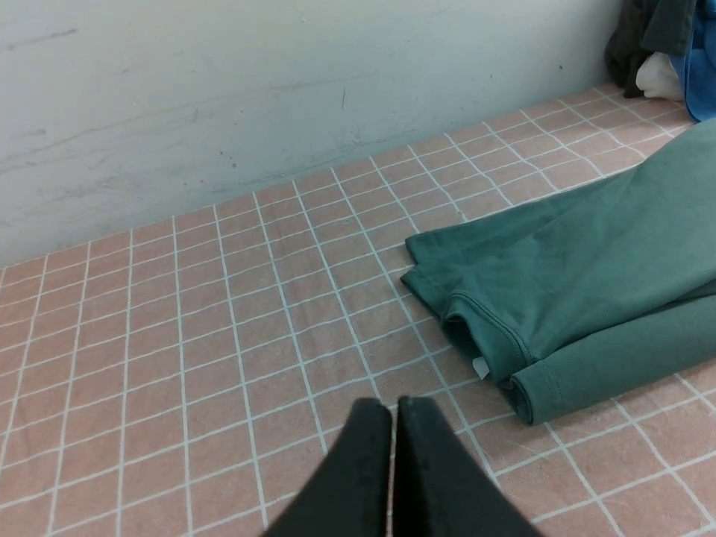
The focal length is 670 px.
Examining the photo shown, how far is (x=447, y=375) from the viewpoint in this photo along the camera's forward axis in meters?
0.50

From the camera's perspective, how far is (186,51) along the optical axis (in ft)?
2.35

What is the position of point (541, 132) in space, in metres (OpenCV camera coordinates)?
(0.211, -0.157, 0.773)

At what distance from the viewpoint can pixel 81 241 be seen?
817mm

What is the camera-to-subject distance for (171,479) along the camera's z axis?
479mm

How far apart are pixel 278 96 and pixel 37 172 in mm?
278

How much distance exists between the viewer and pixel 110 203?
0.80m

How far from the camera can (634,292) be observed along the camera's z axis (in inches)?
17.91

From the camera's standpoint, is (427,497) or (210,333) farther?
(210,333)

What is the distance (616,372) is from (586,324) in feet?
0.12

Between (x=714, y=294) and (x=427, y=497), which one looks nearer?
(x=427, y=497)

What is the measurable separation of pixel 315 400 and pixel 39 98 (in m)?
0.45

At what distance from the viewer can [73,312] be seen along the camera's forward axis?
0.68 meters

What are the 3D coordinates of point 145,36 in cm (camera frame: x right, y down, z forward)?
(-21.7, -23.6, 70.0)

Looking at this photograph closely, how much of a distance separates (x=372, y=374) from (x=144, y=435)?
180mm

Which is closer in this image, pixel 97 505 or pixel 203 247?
pixel 97 505

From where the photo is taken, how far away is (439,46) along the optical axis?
0.78 m

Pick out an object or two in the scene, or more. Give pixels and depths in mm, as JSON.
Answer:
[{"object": "small white neck label", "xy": [480, 368], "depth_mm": 469}]
